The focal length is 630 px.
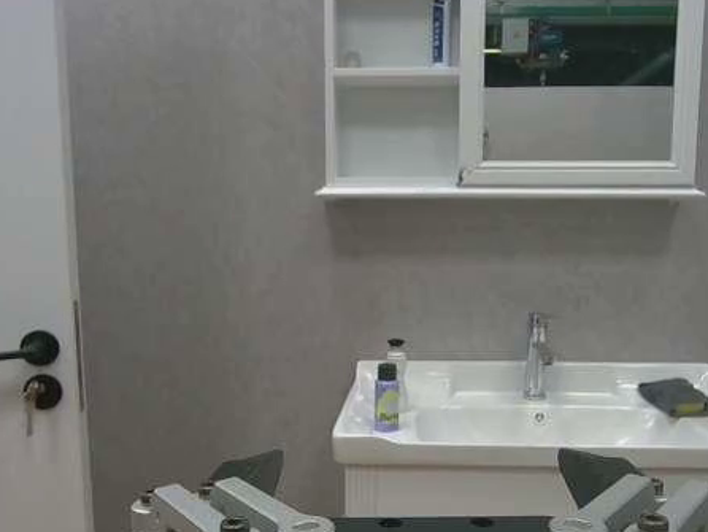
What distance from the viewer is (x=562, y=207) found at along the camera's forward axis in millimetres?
1329

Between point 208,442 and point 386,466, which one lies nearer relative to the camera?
point 386,466

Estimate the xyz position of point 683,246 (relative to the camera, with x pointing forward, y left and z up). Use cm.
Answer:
(131.0, -70.8, 4.2)

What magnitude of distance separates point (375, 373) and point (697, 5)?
3.138ft

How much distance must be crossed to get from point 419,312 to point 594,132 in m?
0.512

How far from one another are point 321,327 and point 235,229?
28.5cm

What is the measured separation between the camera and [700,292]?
51.61 inches

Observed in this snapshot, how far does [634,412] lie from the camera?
1.205 meters

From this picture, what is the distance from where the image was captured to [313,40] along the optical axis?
1355 millimetres

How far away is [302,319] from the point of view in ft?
4.576

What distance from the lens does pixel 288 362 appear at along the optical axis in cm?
140.3

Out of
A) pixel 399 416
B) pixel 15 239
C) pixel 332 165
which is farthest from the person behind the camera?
pixel 332 165

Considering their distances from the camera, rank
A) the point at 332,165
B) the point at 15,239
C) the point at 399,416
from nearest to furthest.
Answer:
the point at 15,239, the point at 399,416, the point at 332,165

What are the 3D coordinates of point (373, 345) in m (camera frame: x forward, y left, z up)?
(1.382, -0.045, -0.177)

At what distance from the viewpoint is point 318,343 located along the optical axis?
1.395 meters

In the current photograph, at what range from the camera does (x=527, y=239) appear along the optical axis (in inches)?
52.72

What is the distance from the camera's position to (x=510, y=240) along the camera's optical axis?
1.342 metres

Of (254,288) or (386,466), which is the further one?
(254,288)

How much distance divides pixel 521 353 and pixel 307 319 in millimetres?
479

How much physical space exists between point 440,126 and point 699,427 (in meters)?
0.785

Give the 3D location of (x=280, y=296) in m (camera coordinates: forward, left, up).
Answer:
(1.396, 0.162, -0.068)

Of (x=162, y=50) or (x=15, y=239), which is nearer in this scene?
(x=15, y=239)

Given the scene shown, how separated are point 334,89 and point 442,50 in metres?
0.236
